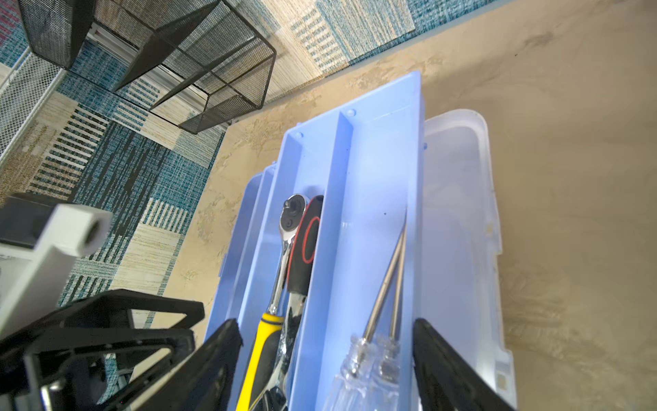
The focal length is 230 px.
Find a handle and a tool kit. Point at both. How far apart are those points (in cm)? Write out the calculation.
Handle: pixel (299, 269), depth ≈ 16.0 cm
Tool kit: pixel (366, 246), depth ≈ 16.0 cm
Difference across the image ≈ 4.8 cm
Depth difference = 16.0 - 16.0 = 0.0 cm
Straight-line distance = sqrt(difference across the image^2 + depth difference^2) = sqrt(4.8^2 + 0.0^2) = 4.8 cm
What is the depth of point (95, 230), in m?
0.17
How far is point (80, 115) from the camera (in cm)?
55.4
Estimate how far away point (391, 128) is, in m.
0.18
